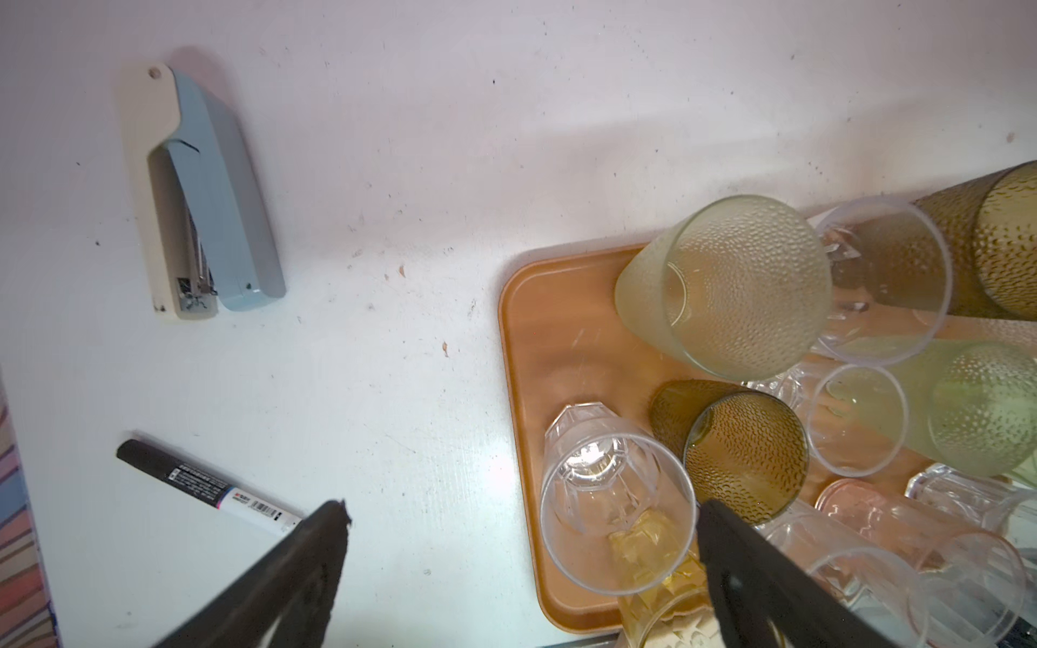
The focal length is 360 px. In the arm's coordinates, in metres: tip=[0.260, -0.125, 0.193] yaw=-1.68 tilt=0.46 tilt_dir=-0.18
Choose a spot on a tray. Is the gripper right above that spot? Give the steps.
Tray: pixel (574, 356)
Where the gripper would land: (508, 390)
Offset right in the picture ≈ 0.050 m
Offset up in the picture ≈ 0.023 m
Picture right, in the arm's axes = (cos(yaw), sin(yaw)) = (cos(-1.68), sin(-1.68)) = (-0.109, -0.994)
Picture up, in the arm's axes = (-sin(yaw), cos(yaw)) = (0.994, -0.109)
Move = offset right * picture right + offset up * picture up = 0.050 * (-0.109, -0.994) + 0.023 * (0.994, -0.109) = (0.017, -0.052) m
Target = tip + move = (0.260, -0.125) + (0.017, -0.052) = (0.277, -0.177) m
Length of the move = sqrt(0.017^2 + (-0.052)^2) = 0.055 m
Lined up (within 0.02 m)? 0.055 >= 0.02, so no
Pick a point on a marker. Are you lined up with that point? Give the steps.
Marker: pixel (142, 455)
Where the gripper would land: (508, 390)
Offset right in the picture ≈ -0.264 m
Offset up in the picture ≈ -0.043 m
Picture right, in the arm's axes = (cos(yaw), sin(yaw)) = (cos(-1.68), sin(-1.68)) = (-0.109, -0.994)
Picture up, in the arm's axes = (-sin(yaw), cos(yaw)) = (0.994, -0.109)
Move = offset right * picture right + offset up * picture up = -0.264 * (-0.109, -0.994) + (-0.043) * (0.994, -0.109) = (-0.014, 0.267) m
Target = tip + move = (0.260, -0.125) + (-0.014, 0.267) = (0.246, 0.142) m
Length of the move = sqrt((-0.014)^2 + 0.267^2) = 0.267 m
Lined up (within 0.02 m)? 0.267 >= 0.02, so no
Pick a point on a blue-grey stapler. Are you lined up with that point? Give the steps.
Blue-grey stapler: pixel (207, 239)
Where the gripper would land: (508, 390)
Offset right in the picture ≈ -0.195 m
Offset up in the picture ≈ 0.097 m
Picture right, in the arm's axes = (cos(yaw), sin(yaw)) = (cos(-1.68), sin(-1.68)) = (-0.109, -0.994)
Picture up, in the arm's axes = (-sin(yaw), cos(yaw)) = (0.994, -0.109)
Move = offset right * picture right + offset up * picture up = -0.195 * (-0.109, -0.994) + 0.097 * (0.994, -0.109) = (0.118, 0.183) m
Target = tip + move = (0.260, -0.125) + (0.118, 0.183) = (0.378, 0.058) m
Length of the move = sqrt(0.118^2 + 0.183^2) = 0.218 m
Lined up (within 0.02 m)? 0.218 >= 0.02, so no
